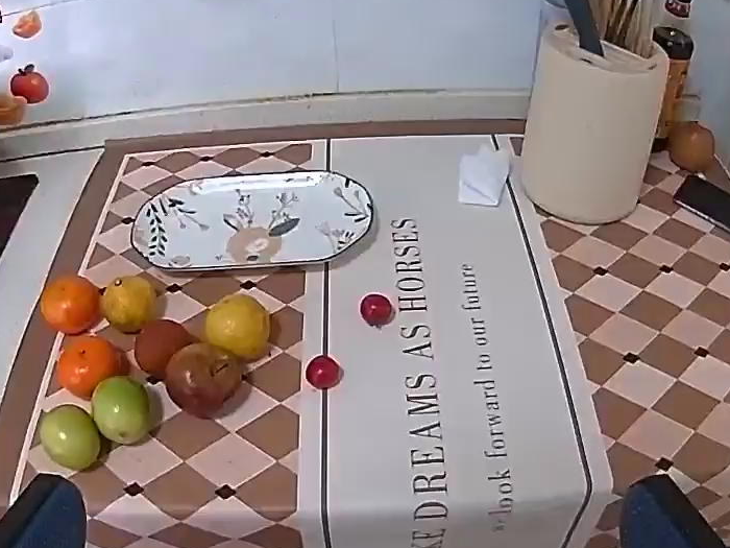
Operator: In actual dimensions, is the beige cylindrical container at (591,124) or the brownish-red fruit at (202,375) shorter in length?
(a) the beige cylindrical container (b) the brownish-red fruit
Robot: b
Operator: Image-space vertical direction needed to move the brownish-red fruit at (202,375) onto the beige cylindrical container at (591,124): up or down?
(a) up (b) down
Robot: a
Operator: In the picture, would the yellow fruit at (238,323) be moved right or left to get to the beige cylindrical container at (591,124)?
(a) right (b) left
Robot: a
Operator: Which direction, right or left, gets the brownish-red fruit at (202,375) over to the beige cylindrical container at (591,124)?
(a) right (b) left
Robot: a
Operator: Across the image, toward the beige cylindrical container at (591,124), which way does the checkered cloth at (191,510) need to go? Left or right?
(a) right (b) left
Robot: a
